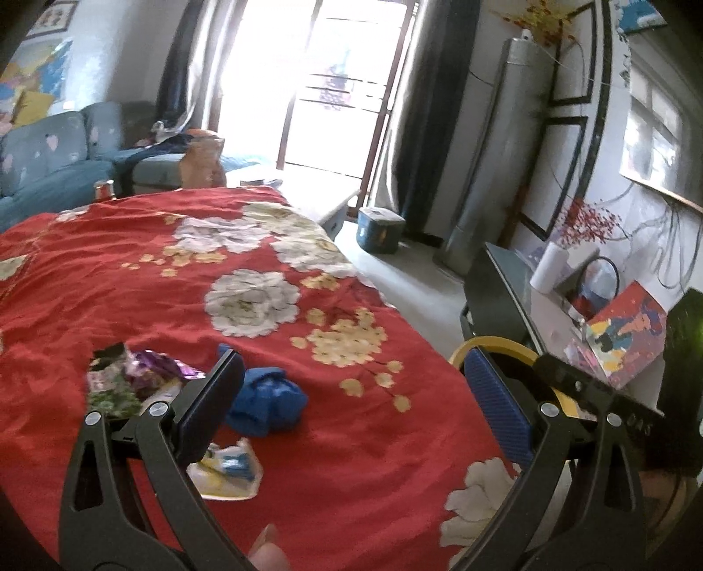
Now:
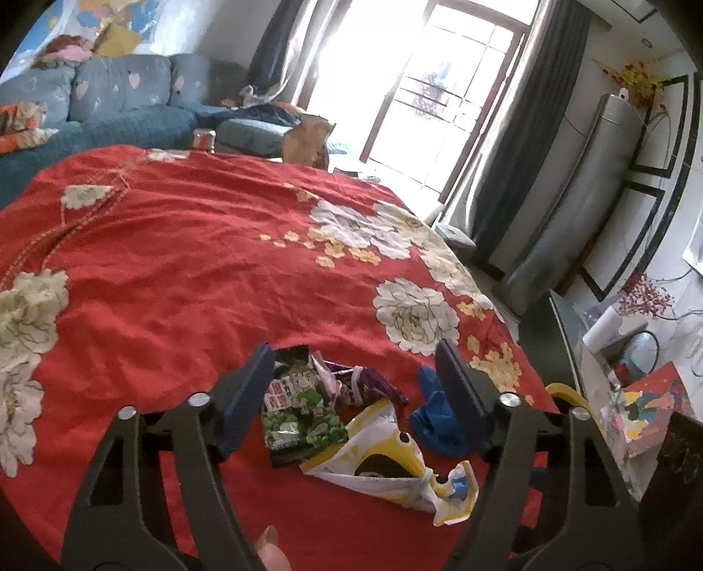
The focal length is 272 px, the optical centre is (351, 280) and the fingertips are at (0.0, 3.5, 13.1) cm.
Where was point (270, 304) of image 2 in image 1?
[117, 317]
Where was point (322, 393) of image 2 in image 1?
[124, 377]
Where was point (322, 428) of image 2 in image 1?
[125, 404]
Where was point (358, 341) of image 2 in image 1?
[179, 334]
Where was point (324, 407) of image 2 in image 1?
[124, 386]
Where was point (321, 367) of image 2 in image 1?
[128, 356]
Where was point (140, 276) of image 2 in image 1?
[41, 318]
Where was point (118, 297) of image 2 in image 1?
[29, 336]
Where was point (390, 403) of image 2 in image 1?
[176, 381]
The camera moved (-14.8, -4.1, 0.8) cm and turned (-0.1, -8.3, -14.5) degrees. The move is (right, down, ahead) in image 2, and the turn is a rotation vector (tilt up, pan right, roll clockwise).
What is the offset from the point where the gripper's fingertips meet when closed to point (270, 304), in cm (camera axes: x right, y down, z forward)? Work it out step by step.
Match in image 1: (117, 317)
Lens distortion: too large to triangulate
Depth ≈ 23.0 cm
Right of the camera ≈ -7.1 cm
Down from the camera ≈ 2.2 cm
From the fingertips = (right, down, depth) − fingertips = (-7.1, 2.2, 23.0) − (0.0, 3.5, 13.1) = (-7.1, -1.3, 9.9) cm
If I closed now, would that point be between the fingertips? no
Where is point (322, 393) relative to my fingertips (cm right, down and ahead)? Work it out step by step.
Match in image 1: (124, 377)
Lens distortion: too large to triangulate
Depth ≈ 16.2 cm
Right of the camera ≈ -1.9 cm
Down from the camera ≈ 7.3 cm
From the fingertips = (right, down, depth) − fingertips = (-1.9, 7.3, 16.2) − (0.0, 3.5, 13.1) = (-1.9, 3.8, 3.1) cm
If I closed now, would that point be between the fingertips? no
